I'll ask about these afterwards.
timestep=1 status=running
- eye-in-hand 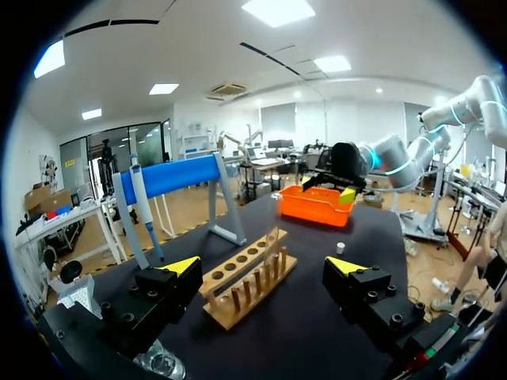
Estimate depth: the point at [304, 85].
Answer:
332 cm.
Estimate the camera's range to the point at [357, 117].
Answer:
404 cm.
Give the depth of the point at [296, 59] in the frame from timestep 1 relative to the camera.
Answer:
219 cm.
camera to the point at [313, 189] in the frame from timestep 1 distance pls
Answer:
71 cm.
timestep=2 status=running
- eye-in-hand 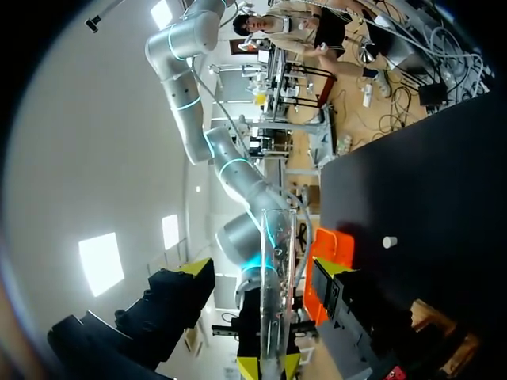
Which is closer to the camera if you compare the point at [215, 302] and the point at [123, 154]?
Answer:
The point at [123, 154].
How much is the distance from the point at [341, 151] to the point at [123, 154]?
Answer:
263 cm.
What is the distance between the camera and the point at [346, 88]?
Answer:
145 cm.
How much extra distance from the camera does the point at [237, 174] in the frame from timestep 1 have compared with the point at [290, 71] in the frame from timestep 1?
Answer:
276 cm.
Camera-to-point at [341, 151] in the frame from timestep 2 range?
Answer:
171 cm.
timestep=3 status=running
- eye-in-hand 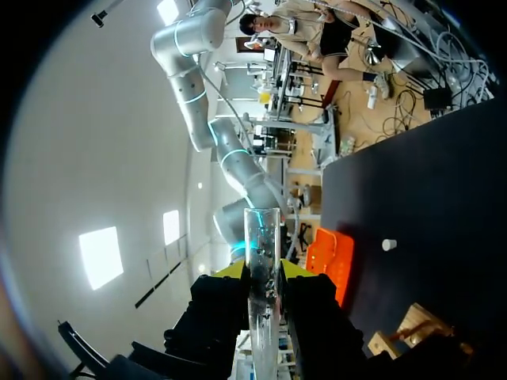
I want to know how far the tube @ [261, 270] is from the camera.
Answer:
13 cm.
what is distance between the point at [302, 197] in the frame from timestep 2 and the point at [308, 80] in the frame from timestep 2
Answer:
231 cm.
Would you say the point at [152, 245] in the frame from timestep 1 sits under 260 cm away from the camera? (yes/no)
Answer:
Yes.
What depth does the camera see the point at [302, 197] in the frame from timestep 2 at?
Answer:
236 cm.
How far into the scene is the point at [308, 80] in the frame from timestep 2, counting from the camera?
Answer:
259 cm.
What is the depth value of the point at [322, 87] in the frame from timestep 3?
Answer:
220 cm.
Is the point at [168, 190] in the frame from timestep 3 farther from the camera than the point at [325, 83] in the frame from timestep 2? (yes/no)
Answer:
Yes.
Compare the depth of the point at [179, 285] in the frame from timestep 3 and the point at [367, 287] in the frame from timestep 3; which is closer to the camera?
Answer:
The point at [367, 287] in the frame from timestep 3.
